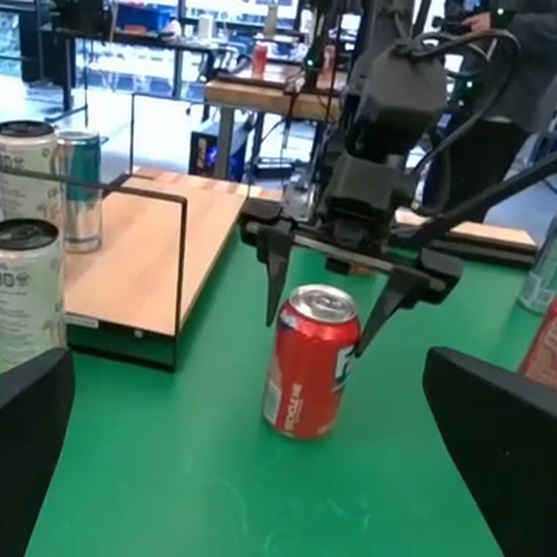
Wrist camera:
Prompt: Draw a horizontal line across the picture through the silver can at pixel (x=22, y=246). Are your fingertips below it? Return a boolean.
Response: True.

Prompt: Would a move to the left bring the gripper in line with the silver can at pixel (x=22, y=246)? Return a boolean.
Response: true

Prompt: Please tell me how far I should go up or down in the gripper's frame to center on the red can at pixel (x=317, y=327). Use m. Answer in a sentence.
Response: Go 0.105 meters down.

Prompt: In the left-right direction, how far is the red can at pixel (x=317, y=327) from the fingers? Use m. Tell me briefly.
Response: 0.074 meters right, roughly.

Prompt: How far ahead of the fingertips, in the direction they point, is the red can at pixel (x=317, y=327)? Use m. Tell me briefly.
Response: Around 0.247 meters forward.

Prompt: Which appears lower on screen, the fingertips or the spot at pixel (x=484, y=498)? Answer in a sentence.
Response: In the 2D image, the spot at pixel (x=484, y=498) appears lower than the fingertips.

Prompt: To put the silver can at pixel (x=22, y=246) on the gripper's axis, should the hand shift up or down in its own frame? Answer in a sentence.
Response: Move the gripper down.

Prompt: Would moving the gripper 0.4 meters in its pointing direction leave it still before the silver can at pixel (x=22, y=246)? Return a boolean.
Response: false

